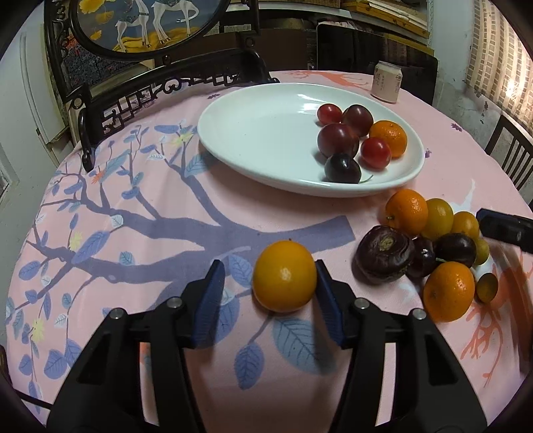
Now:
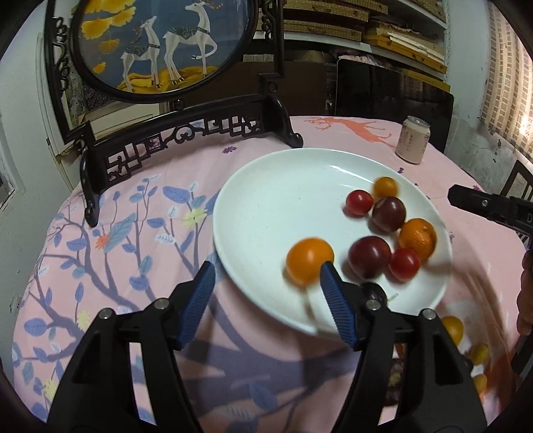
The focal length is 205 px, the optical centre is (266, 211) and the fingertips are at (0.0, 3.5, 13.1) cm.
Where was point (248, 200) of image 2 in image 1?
[229, 118]
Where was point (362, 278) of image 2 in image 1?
[332, 154]
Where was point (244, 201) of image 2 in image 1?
[225, 118]
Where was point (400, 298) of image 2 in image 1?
[376, 179]
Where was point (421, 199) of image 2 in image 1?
[391, 115]
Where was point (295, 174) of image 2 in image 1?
[271, 102]
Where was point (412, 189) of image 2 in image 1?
[381, 109]
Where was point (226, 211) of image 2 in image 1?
[209, 120]
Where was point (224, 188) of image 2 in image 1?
[205, 111]
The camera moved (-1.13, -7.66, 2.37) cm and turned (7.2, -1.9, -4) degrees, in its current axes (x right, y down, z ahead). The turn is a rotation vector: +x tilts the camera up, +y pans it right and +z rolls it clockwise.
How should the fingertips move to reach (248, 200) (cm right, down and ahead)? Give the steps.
In image 1: (229, 118)
Lens distortion: too large to triangulate
Depth by eye ≈ 22.6 cm
Right of the camera = (x - centre x) * depth / focal length = (248 - 266) * 22.6 / 205 = -2.0 cm
Down from the camera = (y - centre y) * depth / focal length = (200 - 211) * 22.6 / 205 = -1.2 cm
From the fingertips = (right, down, depth) - fingertips = (-2.0, -1.2, 22.6) - (0.0, 3.5, 13.1) = (-2.0, -4.7, 9.5) cm
Would the fingertips close on that exact spot? no
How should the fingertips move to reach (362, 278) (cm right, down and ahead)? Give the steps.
In image 1: (332, 154)
Lens distortion: too large to triangulate
Depth by eye ≈ 15.0 cm
Right of the camera ≈ 8.0 cm
Down from the camera ≈ 5.6 cm
From the fingertips = (right, down, depth) - fingertips = (8.0, 5.6, 15.0) - (0.0, 3.5, 13.1) = (8.0, 2.1, 1.9) cm
Would the fingertips close on that exact spot? no
